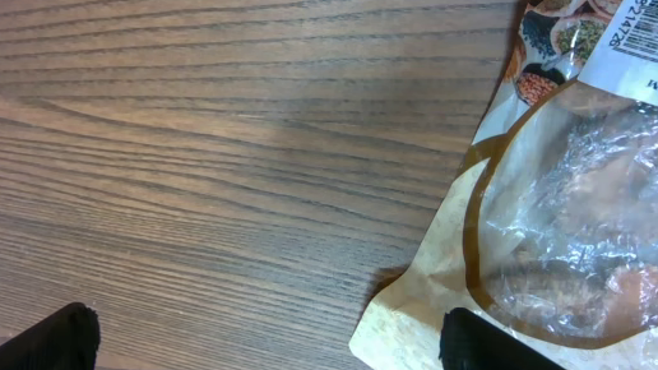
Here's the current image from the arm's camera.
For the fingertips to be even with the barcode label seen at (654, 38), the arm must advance 49 mm.
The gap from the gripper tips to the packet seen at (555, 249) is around 118 mm.
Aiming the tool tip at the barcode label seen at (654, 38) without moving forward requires 105 mm to the right and 58 mm up.
